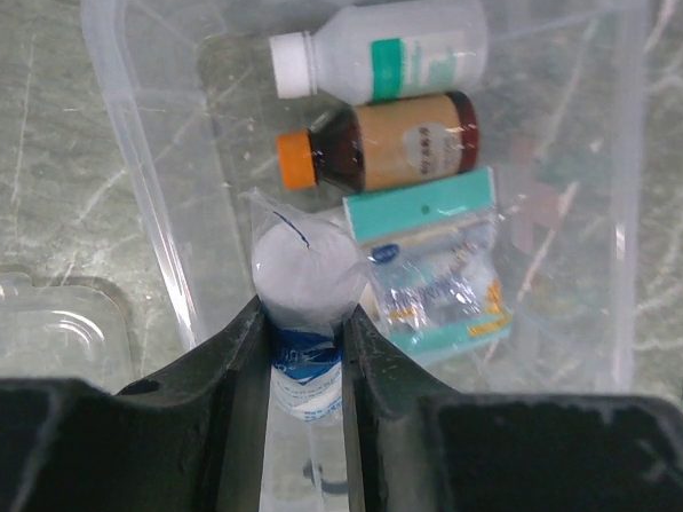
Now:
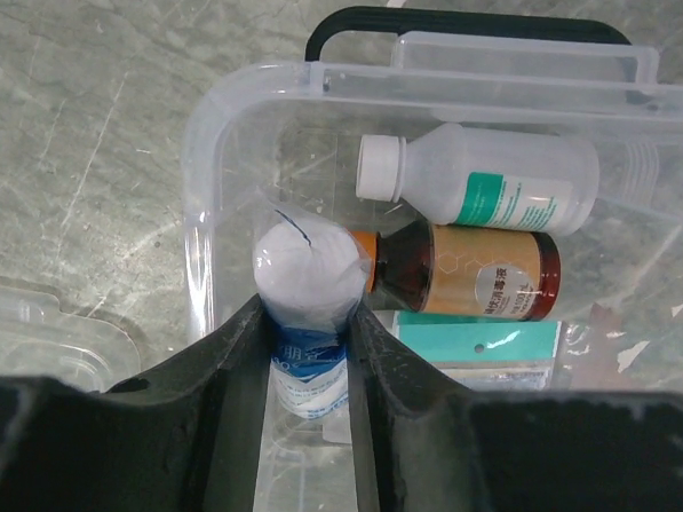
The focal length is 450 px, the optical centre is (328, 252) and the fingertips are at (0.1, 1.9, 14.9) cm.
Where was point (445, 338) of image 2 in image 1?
[392, 207]
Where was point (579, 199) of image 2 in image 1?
[474, 46]
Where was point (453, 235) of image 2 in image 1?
[374, 112]
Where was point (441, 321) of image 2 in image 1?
[383, 192]
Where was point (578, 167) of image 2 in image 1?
[465, 16]
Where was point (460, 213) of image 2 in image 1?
[374, 88]
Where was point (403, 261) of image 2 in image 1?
[336, 149]
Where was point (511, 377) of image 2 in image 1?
[462, 230]
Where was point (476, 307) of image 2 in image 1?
[411, 171]
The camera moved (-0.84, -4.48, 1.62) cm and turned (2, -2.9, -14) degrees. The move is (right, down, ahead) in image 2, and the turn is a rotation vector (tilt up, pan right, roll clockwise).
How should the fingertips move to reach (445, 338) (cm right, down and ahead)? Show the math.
In image 1: (392, 207)
Lens distortion: small
Without the rotation = (392, 207) rotated by (-2, 2.9, 14) degrees = (422, 242)
Disparity in y = 242 - 338 = -96 px
Pixels from centre = 242 - 252 = -10 px
Depth = (focal length × move down - pixels from centre × move ahead) / disparity = (450 × (-4.48) - (-10) × 1.62) / (-96) = (-2016 - (-16.2)) / (-96) = -1999.8 / (-96) = 20.8 cm
Right of the camera = (x - centre x) × depth / focal length = (445 - 328) × 20.8 / 450 = 5.4 cm
Down from the camera = (y - centre y) × depth / focal length = (338 - 252) × 20.8 / 450 = 4.0 cm
From the fingertips = (right, down, depth) - fingertips = (5.4, 4.0, 20.8) - (0.1, 1.9, 14.9) = (5.3, 2.1, 5.9) cm
Between the fingers? no
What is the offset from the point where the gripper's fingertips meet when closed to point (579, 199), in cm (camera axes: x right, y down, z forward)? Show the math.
In image 1: (474, 46)
Lens distortion: small
Without the rotation = (474, 46) rotated by (-2, 2.9, 14) degrees = (541, 105)
Disparity in y = 105 - 199 = -94 px
Pixels from centre = 105 - 252 = -147 px
Depth = (focal length × move down - pixels from centre × move ahead) / disparity = (450 × (-4.48) - (-147) × 1.62) / (-94) = (-2016 - (-238.14)) / (-94) = -1777.86 / (-94) = 18.9 cm
Right of the camera ≈ 10.7 cm
Down from the camera ≈ -2.2 cm
From the fingertips = (right, down, depth) - fingertips = (10.7, -2.2, 18.9) - (0.1, 1.9, 14.9) = (10.6, -4.1, 4.0) cm
Between the fingers? no
